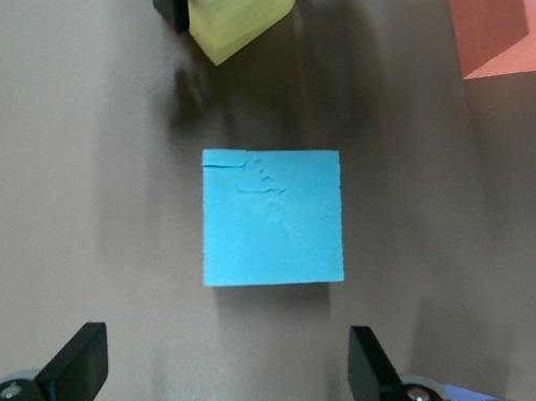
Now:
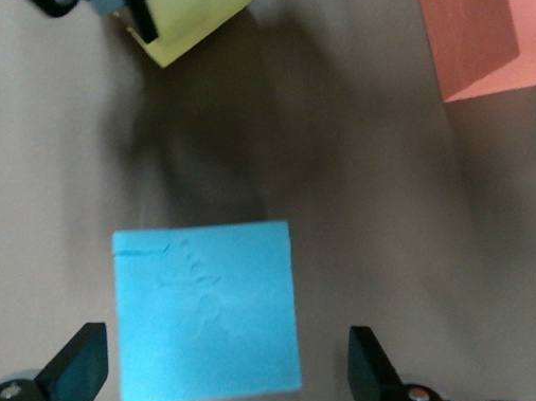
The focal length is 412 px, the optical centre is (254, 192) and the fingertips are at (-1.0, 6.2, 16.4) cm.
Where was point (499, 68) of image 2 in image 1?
[511, 46]
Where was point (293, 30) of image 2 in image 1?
[342, 12]
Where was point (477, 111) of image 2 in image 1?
[491, 91]
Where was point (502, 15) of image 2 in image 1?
[516, 2]
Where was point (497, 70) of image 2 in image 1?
[509, 48]
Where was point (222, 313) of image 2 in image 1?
[285, 217]
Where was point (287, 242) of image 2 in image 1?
[338, 167]
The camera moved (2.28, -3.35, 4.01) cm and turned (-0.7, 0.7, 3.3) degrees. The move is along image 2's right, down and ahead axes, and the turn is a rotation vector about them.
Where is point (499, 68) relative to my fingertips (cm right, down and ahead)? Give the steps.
Match in image 1: (511, 46)
Lens distortion: small
With the camera's turn undone = (511, 46) rotated by (0.7, -0.7, -3.3) degrees = (496, 27)
Parallax in y = 27 - 68 = -41 px
Pixels from centre = 27 - 192 = -165 px
Depth = (focal length × move down - pixels from centre × move ahead) / parallax = (412 × (-3.35) - (-165) × 4.01) / (-41) = (-1380.2 - (-661.65)) / (-41) = -718.55 / (-41) = 17.5 cm
Right of the camera ≈ 10.5 cm
Down from the camera ≈ -5.4 cm
Offset = (right, down, depth) - fingertips = (10.5, -5.4, 17.5) - (-1.0, 6.2, 16.4) = (11.5, -11.6, 1.1) cm
Between the fingers? no
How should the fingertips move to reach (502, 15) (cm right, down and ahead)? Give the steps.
Match in image 1: (516, 2)
Lens distortion: small
With the camera's turn undone = (516, 2) rotated by (0.7, -0.7, -3.3) degrees = (499, -17)
Parallax in y = -17 - 15 = -32 px
Pixels from centre = -17 - 192 = -209 px
Depth = (focal length × move down - pixels from centre × move ahead) / parallax = (412 × (-3.35) - (-209) × 4.01) / (-32) = (-1380.2 - (-838.09)) / (-32) = -542.11 / (-32) = 16.9 cm
Right of the camera ≈ 10.3 cm
Down from the camera ≈ -7.4 cm
Offset = (right, down, depth) - fingertips = (10.3, -7.4, 16.9) - (-1.0, 6.2, 16.4) = (11.3, -13.6, 0.5) cm
Between the fingers? no
